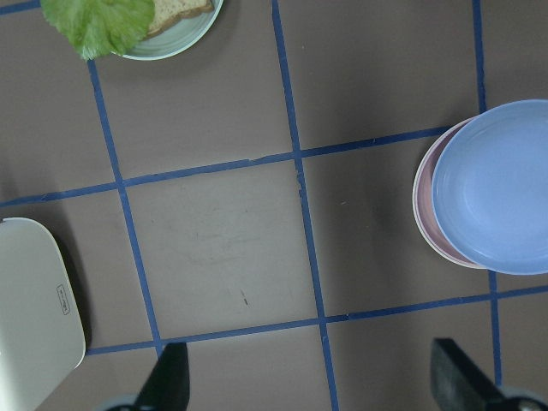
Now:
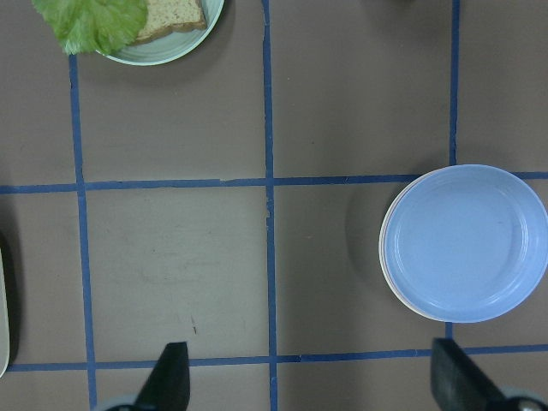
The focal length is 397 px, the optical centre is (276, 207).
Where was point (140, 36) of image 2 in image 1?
[151, 30]
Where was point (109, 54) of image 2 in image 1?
[124, 53]
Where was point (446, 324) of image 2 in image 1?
[489, 273]
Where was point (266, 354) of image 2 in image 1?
[315, 316]
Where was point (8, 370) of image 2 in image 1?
[87, 354]
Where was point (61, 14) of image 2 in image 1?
[72, 22]
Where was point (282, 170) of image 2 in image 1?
[308, 142]
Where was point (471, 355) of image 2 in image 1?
[516, 297]
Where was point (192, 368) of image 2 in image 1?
[247, 336]
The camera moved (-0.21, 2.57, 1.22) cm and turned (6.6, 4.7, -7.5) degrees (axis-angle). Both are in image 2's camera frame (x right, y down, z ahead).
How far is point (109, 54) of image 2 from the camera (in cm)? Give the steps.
Same point in image 1: (124, 53)
Lens distortion: small
Corrected for the turn = (124, 53) rotated by (-6.6, -4.7, 7.5) degrees = (111, 79)
Shift in y = 79 - 54 = 25 px
Pixels from centre = 79 - 207 = -128 px
Depth = (focal length · move down - pixels from centre · move ahead) / shift = (397 · 2.57 - (-128) · 1.22) / 25 = (1020.29 - (-156.16)) / 25 = 1176.45 / 25 = 47.1 cm
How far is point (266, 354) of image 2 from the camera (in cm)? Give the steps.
Same point in image 1: (315, 316)
Lens distortion: small
Corrected for the turn = (315, 316) rotated by (-6.6, -4.7, 7.5) degrees = (265, 369)
Shift in y = 369 - 354 = 15 px
Pixels from centre = 369 - 207 = 162 px
Depth = (focal length · move down - pixels from centre · move ahead) / shift = (397 · 2.57 - 162 · 1.22) / 15 = (1020.29 - 197.64) / 15 = 822.65 / 15 = 54.8 cm
